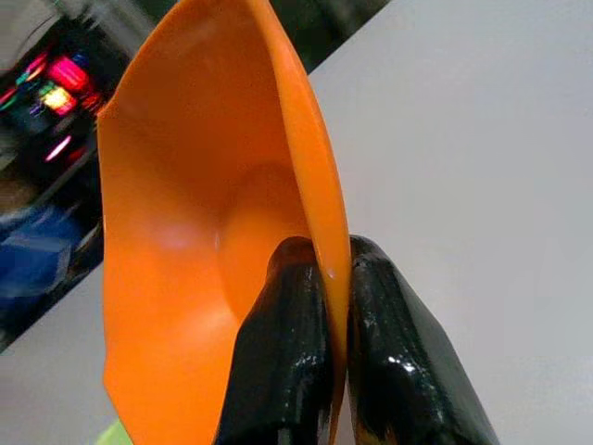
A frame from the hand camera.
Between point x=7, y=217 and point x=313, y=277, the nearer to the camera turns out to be point x=313, y=277.
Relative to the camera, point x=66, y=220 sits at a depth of 988 mm.
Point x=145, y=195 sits 201 mm from the camera.
